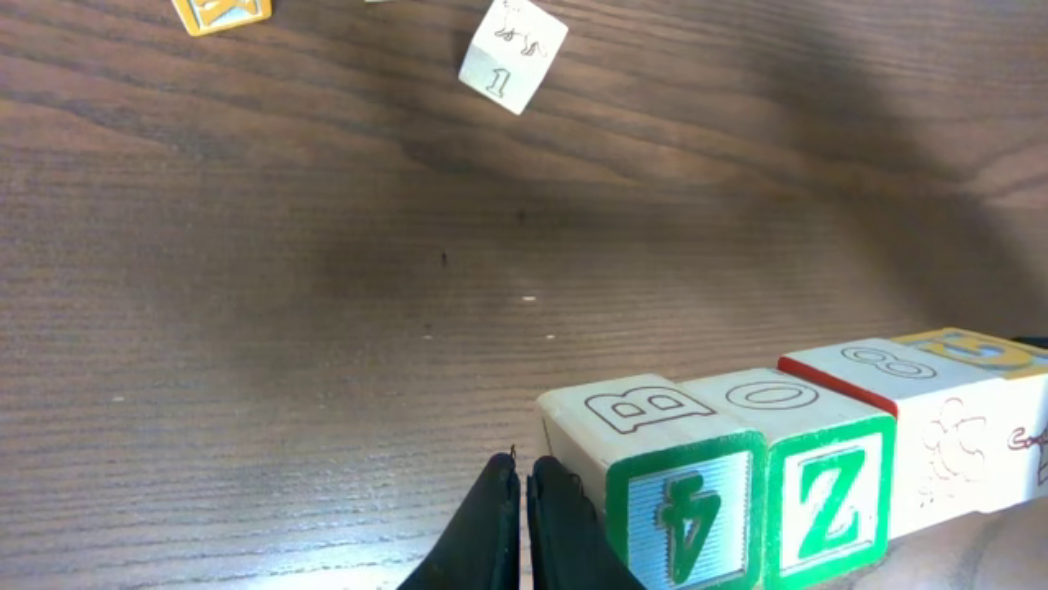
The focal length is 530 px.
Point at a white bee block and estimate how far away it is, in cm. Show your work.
Position in the image: (514, 46)
Edges: (477, 32), (546, 71)
Span in pixels = √((546 - 477)² + (71 - 32)²) = 79 px
Physical span ≈ 2.9 cm
Depth = focal length · physical span / span in pixels = 530 · 2.9 / 79 = 19.5 cm
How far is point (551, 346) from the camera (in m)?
0.220
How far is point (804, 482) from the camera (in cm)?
8.9
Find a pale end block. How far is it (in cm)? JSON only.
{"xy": [664, 458], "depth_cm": 7.9}
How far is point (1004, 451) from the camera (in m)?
0.107
